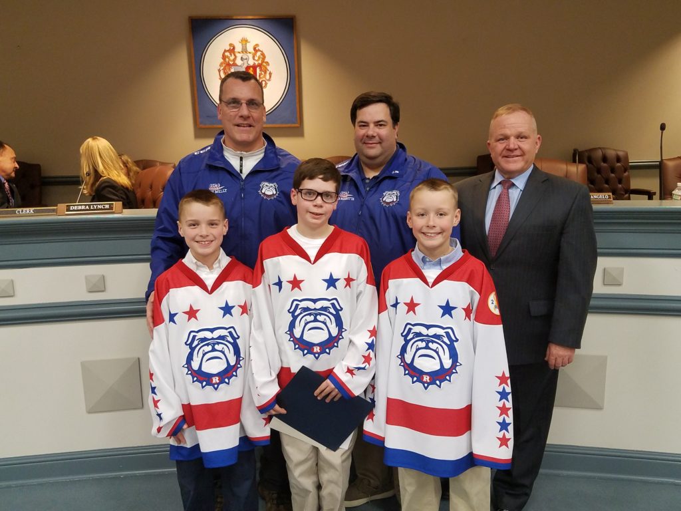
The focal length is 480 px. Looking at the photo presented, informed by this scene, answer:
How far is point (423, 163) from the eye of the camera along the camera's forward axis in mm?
1767

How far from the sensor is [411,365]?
1.40 metres

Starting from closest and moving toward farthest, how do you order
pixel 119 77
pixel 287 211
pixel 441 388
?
1. pixel 441 388
2. pixel 287 211
3. pixel 119 77

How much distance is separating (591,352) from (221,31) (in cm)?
470

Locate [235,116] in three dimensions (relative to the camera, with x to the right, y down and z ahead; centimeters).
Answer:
(-36, -47, 164)

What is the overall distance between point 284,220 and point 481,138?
4.36 metres

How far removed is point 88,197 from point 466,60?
4.15 m

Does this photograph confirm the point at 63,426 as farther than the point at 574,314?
Yes

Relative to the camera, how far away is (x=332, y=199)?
1459 millimetres

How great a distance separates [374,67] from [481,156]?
1.51 meters

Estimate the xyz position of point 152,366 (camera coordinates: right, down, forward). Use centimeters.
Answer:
(-57, 33, 145)

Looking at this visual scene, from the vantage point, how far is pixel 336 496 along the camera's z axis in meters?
1.52

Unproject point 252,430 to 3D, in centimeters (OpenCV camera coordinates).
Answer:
(-27, 54, 150)

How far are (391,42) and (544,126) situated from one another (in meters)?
1.98

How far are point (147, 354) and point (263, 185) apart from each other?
886 millimetres

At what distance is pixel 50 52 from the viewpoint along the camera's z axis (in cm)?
501

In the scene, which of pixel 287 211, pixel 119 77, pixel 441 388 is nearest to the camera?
pixel 441 388

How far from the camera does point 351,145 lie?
5.51 metres

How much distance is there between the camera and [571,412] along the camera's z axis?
199 centimetres

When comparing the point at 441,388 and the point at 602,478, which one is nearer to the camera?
the point at 441,388

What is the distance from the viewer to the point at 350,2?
513cm

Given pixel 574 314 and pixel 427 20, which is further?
pixel 427 20

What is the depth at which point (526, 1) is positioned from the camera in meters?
5.22
